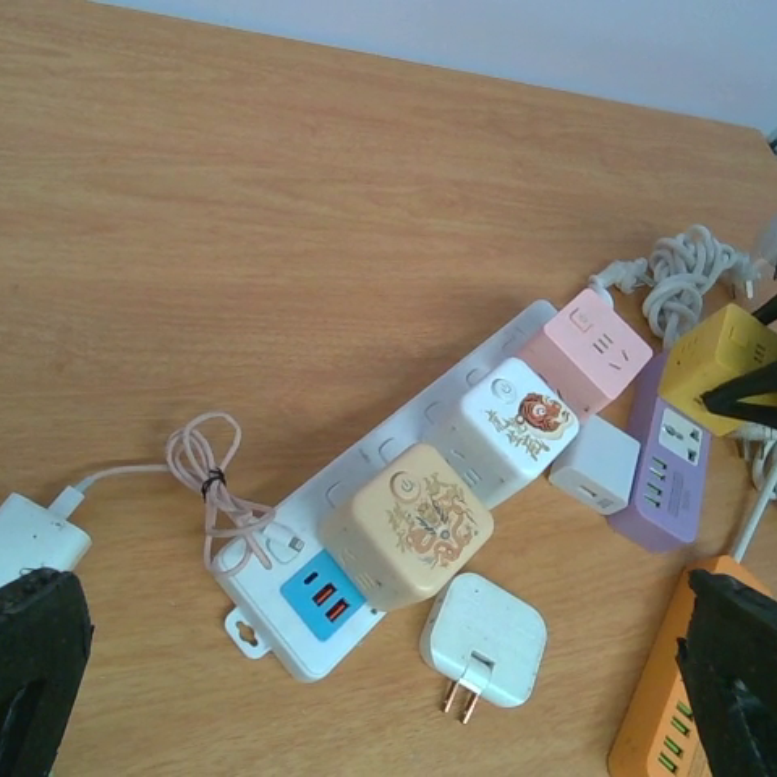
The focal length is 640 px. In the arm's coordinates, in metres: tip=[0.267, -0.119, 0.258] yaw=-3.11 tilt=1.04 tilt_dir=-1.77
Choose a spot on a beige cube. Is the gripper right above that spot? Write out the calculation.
Beige cube: pixel (411, 526)
Going straight down, the gripper lands at: (191, 709)
Gap right in the image ≈ 0.074 m
Gap up in the image ≈ 0.071 m
Image right, in the arm's axes = (cos(yaw), sin(yaw)) = (cos(-3.11), sin(-3.11)) = (-1.000, -0.032)
Image up, in the arm's axes = (-sin(yaw), cos(yaw)) = (0.032, -1.000)
Move = gap right × image right + gap up × image up = 0.074 × (-1.000, -0.032) + 0.071 × (0.032, -1.000) = (-0.072, -0.073) m
New position = tip + move = (0.267, -0.119) + (-0.072, -0.073) = (0.195, -0.192) m
Length of the move = √((-0.072)² + (-0.073)²) = 0.103 m
Lined up (within 0.02 m)? 0.103 ≥ 0.02, so no
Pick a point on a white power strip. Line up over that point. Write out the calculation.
White power strip: pixel (264, 624)
Going straight down, the gripper lands at: (191, 709)
Gap right in the image ≈ 0.025 m
Gap up in the image ≈ 0.036 m
Image right, in the arm's axes = (cos(yaw), sin(yaw)) = (cos(-3.11), sin(-3.11)) = (-1.000, -0.032)
Image up, in the arm's axes = (-sin(yaw), cos(yaw)) = (0.032, -1.000)
Move = gap right × image right + gap up × image up = 0.025 × (-1.000, -0.032) + 0.036 × (0.032, -1.000) = (-0.024, -0.037) m
New position = tip + move = (0.267, -0.119) + (-0.024, -0.037) = (0.243, -0.156) m
Length of the move = √((-0.024)² + (-0.037)²) = 0.044 m
Already lined up (within 0.02 m)? 0.044 ≥ 0.02, so no
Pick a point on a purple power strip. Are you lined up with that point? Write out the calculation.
Purple power strip: pixel (661, 517)
Going straight down, the gripper lands at: (191, 709)
Gap right in the image ≈ 0.273 m
Gap up in the image ≈ 0.118 m
Image right, in the arm's axes = (cos(yaw), sin(yaw)) = (cos(-3.11), sin(-3.11)) = (-1.000, -0.032)
Image up, in the arm's axes = (-sin(yaw), cos(yaw)) = (0.032, -1.000)
Move = gap right × image right + gap up × image up = 0.273 × (-1.000, -0.032) + 0.118 × (0.032, -1.000) = (-0.269, -0.127) m
New position = tip + move = (0.267, -0.119) + (-0.269, -0.127) = (-0.002, -0.246) m
Length of the move = √((-0.269)² + (-0.127)²) = 0.297 m
Lined up (within 0.02 m)? 0.297 ≥ 0.02, so no
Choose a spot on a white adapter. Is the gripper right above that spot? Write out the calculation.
White adapter: pixel (484, 638)
Going straight down, the gripper lands at: (191, 709)
Gap right in the image ≈ 0.148 m
Gap up in the image ≈ 0.039 m
Image right, in the arm's axes = (cos(yaw), sin(yaw)) = (cos(-3.11), sin(-3.11)) = (-1.000, -0.032)
Image up, in the arm's axes = (-sin(yaw), cos(yaw)) = (0.032, -1.000)
Move = gap right × image right + gap up × image up = 0.148 × (-1.000, -0.032) + 0.039 × (0.032, -1.000) = (-0.147, -0.044) m
New position = tip + move = (0.267, -0.119) + (-0.147, -0.044) = (0.120, -0.163) m
Length of the move = √((-0.147)² + (-0.044)²) = 0.153 m
Lined up (within 0.02 m)? 0.153 ≥ 0.02, so no
